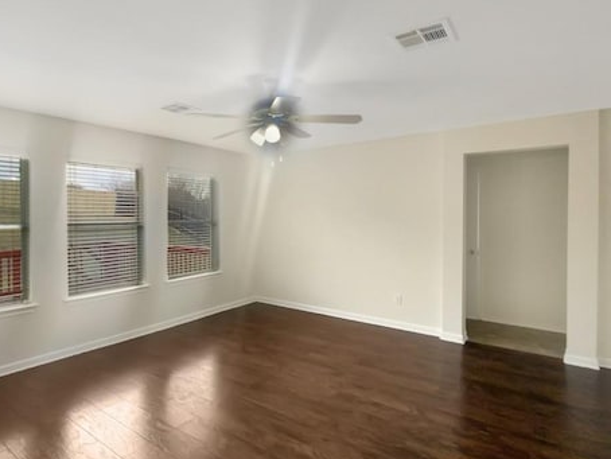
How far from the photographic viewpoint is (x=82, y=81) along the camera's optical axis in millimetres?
2677

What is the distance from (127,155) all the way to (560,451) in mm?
4840

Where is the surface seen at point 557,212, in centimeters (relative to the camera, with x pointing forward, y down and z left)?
(501, -25, -312)

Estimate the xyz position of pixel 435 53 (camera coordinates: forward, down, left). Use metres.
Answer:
(2.40, -1.15, -0.83)

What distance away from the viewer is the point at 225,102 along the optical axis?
10.9ft

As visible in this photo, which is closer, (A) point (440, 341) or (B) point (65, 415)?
(B) point (65, 415)

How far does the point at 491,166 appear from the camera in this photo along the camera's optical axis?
536cm

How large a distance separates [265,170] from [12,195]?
149 inches

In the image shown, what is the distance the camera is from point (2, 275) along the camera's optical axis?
135 inches

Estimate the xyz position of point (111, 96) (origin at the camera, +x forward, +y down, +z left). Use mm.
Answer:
(3040, -1193, 1745)

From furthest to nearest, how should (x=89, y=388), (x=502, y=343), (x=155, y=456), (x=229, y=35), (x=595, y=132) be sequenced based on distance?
(x=502, y=343) > (x=595, y=132) > (x=89, y=388) > (x=155, y=456) > (x=229, y=35)

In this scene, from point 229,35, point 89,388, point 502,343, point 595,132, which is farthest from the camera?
point 502,343

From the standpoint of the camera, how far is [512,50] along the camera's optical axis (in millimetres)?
2415

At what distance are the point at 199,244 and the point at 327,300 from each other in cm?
217

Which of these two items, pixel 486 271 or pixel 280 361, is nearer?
pixel 280 361

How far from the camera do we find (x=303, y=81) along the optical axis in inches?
111

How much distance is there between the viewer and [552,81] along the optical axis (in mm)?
3064

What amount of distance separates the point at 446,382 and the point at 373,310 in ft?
6.01

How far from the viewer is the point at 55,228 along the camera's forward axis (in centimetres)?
374

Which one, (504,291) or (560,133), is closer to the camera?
(560,133)

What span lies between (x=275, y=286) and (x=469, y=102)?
4156 millimetres

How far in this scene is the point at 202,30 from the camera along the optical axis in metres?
1.97

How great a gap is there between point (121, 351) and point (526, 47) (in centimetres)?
465
